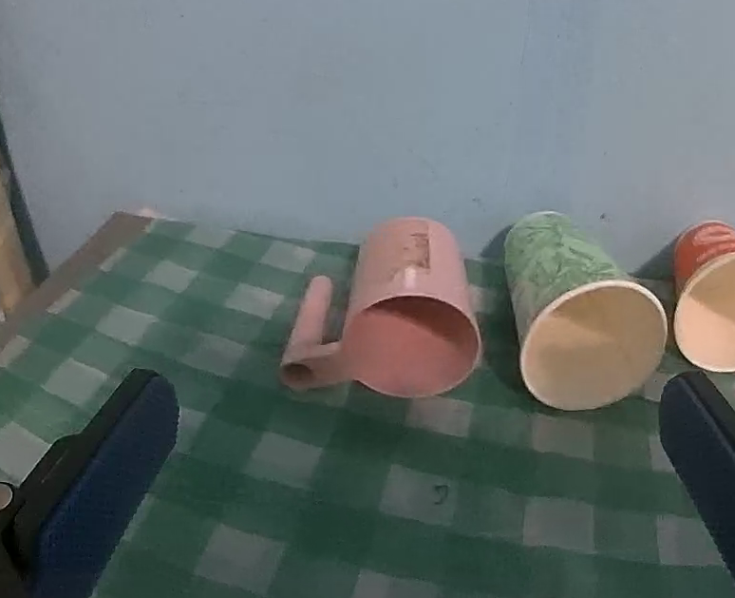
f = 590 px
Is the red paper cup at pixel <727, 307> located more distant from the camera compared to the green checked tablecloth at pixel <420, 589>?
=> Yes.
The pink handled mug at pixel <413, 323> and the point at <266, 208>: which one is nearer to the camera?
=> The pink handled mug at pixel <413, 323>.
Looking at this photo, what's the depth of the green paper cup at pixel <581, 314> in inches?
=> 13.7 in.
So how far away from us is the point at <182, 575> in this picture in inches?
=> 9.1 in.
If you measured from the camera, would the point at <542, 142> or the point at <562, 403> be closer?
=> The point at <562, 403>.
Could you estimate how far the point at <474, 553> is from the camera in inches?
=> 9.8 in.
Which is at less depth: the point at <375, 97> or the point at <514, 564>?
=> The point at <514, 564>.
